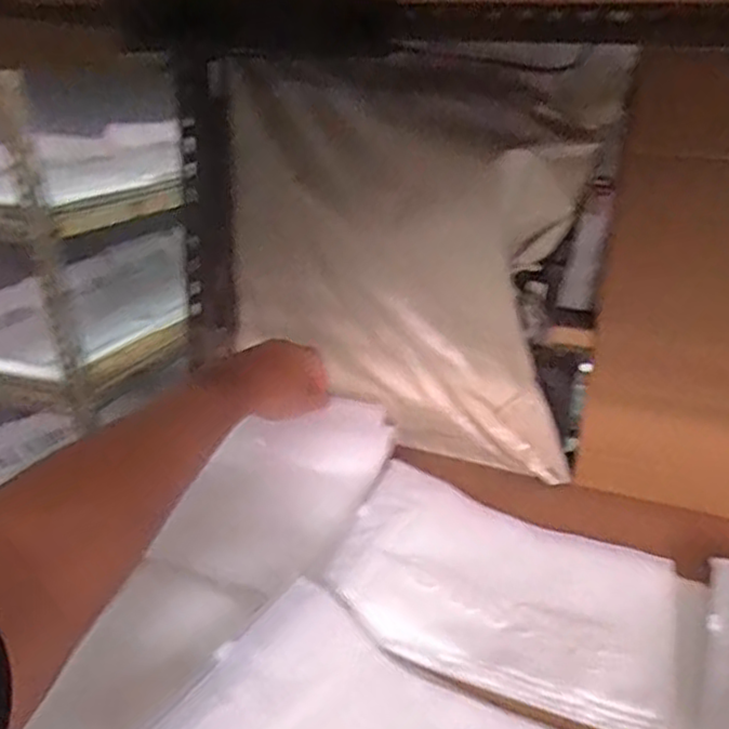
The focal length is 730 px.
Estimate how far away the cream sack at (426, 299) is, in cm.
71.5
